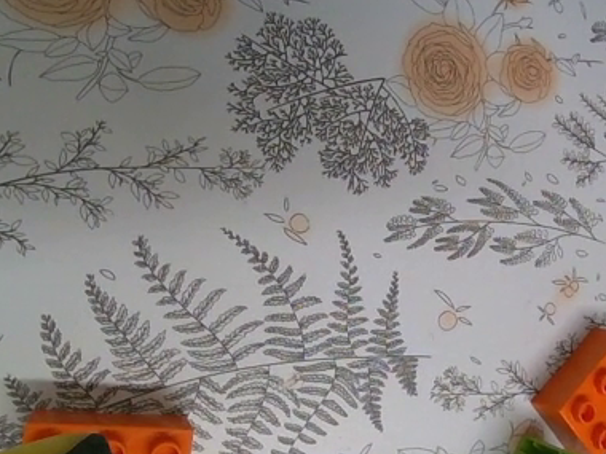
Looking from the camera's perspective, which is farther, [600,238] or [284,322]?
[600,238]

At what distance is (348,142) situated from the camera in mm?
240

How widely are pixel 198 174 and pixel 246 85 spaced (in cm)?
3.7

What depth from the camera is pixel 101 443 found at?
9.4 cm

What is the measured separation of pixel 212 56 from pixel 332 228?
0.248 ft

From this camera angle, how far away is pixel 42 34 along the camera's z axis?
211 mm

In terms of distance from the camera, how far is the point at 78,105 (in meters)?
0.21

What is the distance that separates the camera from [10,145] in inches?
8.13

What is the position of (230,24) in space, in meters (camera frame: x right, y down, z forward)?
(-0.026, -0.073, 0.229)

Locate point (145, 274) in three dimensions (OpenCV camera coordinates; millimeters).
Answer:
(-52, 16, 216)

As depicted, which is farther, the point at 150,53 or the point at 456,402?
the point at 456,402

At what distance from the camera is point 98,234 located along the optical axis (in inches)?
8.37

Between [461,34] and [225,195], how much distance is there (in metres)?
0.12

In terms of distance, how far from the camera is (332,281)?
23.5 cm

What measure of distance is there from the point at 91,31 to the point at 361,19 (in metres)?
0.10

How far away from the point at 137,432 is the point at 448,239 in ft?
0.45

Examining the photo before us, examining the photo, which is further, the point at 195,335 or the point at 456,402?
the point at 456,402

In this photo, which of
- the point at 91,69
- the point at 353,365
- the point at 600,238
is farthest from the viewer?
the point at 600,238

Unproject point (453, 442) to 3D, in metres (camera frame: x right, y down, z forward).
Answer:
(0.061, 0.088, 0.246)

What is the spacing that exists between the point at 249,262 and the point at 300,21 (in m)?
0.09

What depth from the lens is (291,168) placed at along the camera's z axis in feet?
0.76

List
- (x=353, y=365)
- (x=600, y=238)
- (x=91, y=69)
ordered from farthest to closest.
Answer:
(x=600, y=238)
(x=353, y=365)
(x=91, y=69)

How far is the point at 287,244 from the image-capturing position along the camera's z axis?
0.23m
